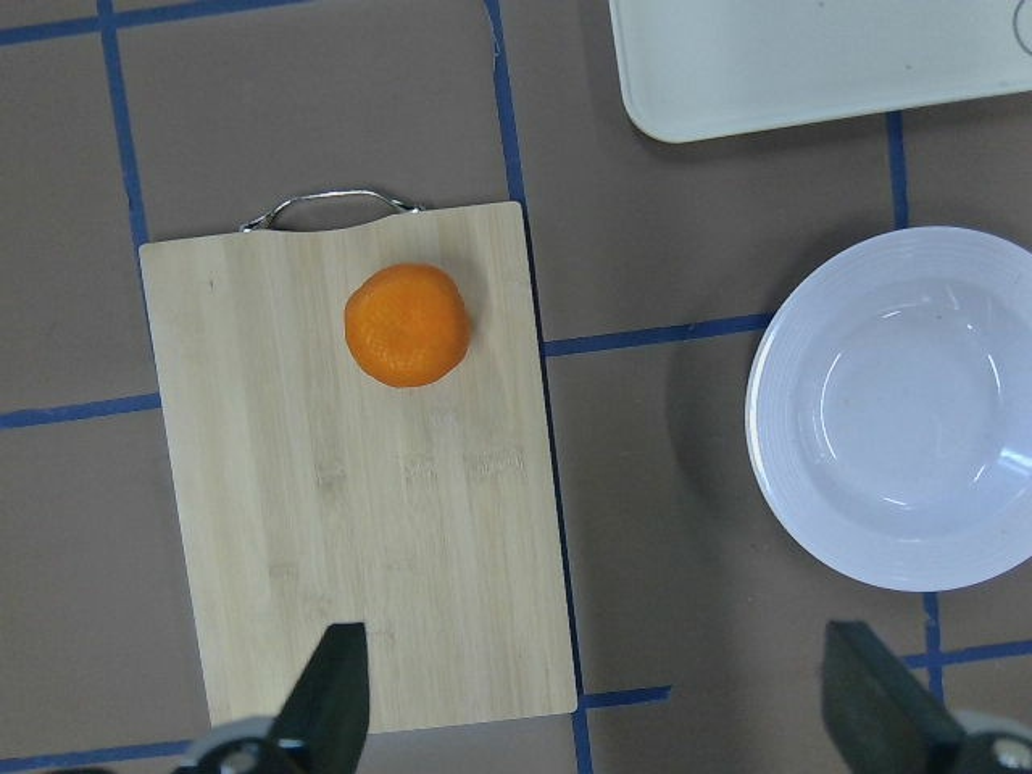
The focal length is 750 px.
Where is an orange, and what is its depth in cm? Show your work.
Location: (407, 321)
Opposite edges: (385, 269), (426, 383)
Size in the image = sqrt((426 - 385)^2 + (383 - 269)^2) = 121 px
Actual size: about 6.8 cm
Depth = focal length * actual size / size in the image = 750 * 6.8 / 121 = 42.1 cm
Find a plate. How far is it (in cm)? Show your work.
Location: (890, 418)
Opposite edges: (888, 234), (888, 587)
Size in the image = 587 - 234 = 353 px
Actual size: about 21.9 cm
Depth = focal length * actual size / size in the image = 750 * 21.9 / 353 = 46.5 cm
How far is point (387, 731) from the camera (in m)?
0.505
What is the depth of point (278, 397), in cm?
48.3
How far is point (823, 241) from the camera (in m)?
0.477
